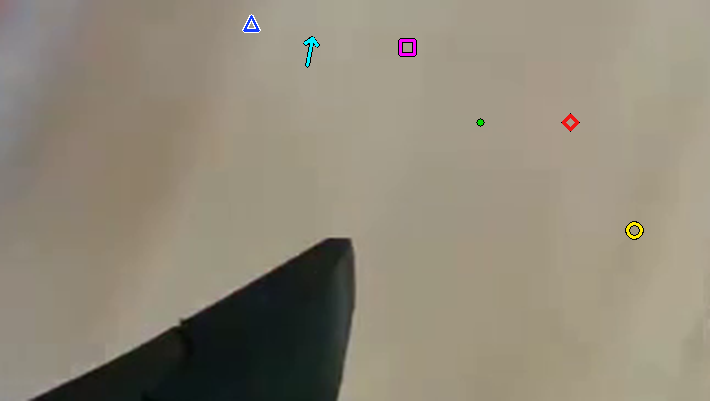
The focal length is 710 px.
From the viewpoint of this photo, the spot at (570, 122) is 0.280 m away.
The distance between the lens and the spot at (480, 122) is 0.270 m.
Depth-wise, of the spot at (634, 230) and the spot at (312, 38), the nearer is the spot at (312, 38).
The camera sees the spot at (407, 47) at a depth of 0.259 m.
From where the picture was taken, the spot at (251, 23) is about 0.244 m away.
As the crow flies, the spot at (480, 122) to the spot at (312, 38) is 0.071 m.
